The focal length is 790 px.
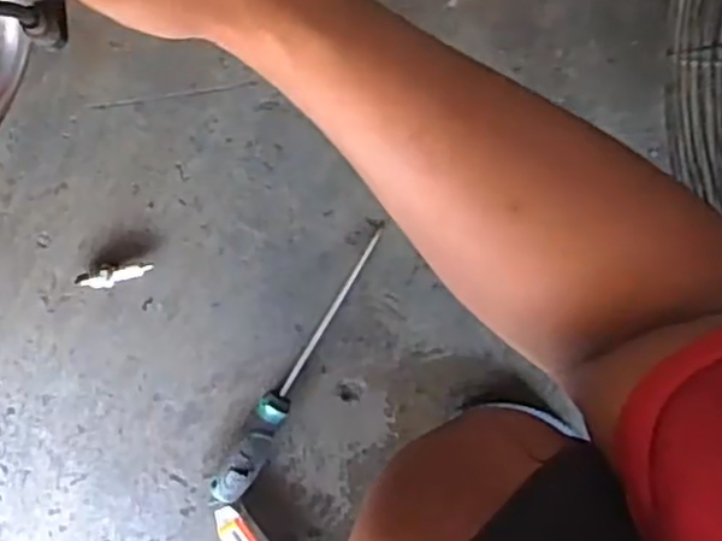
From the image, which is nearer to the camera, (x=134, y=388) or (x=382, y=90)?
(x=382, y=90)

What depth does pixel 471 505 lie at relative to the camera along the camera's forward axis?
26.5 centimetres

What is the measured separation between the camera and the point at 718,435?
0.855 feet

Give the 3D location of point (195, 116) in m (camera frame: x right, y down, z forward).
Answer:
(-0.127, -0.116, 0.580)

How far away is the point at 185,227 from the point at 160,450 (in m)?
0.181

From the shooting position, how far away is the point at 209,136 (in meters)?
0.584

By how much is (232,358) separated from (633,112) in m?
0.339

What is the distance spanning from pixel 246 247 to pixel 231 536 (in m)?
0.225

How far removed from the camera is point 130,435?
2.001 ft

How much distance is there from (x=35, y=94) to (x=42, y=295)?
0.158m

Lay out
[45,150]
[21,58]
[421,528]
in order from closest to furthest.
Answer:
[421,528]
[21,58]
[45,150]

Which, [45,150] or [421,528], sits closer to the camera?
[421,528]

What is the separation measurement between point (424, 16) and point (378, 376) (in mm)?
271

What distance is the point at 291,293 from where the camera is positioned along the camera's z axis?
60.2 cm

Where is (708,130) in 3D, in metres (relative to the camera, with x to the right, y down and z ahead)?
(0.188, -0.079, 0.494)

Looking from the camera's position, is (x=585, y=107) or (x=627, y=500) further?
(x=585, y=107)

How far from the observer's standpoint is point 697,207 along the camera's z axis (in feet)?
1.091

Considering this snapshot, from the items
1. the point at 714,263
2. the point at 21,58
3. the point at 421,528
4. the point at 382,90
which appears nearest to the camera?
the point at 421,528

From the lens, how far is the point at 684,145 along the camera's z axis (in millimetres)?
516

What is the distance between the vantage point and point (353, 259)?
605 millimetres

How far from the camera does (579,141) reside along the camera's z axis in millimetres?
331

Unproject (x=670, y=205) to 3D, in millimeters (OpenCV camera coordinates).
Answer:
(113, -25, 329)

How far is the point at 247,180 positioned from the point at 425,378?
20.5 cm
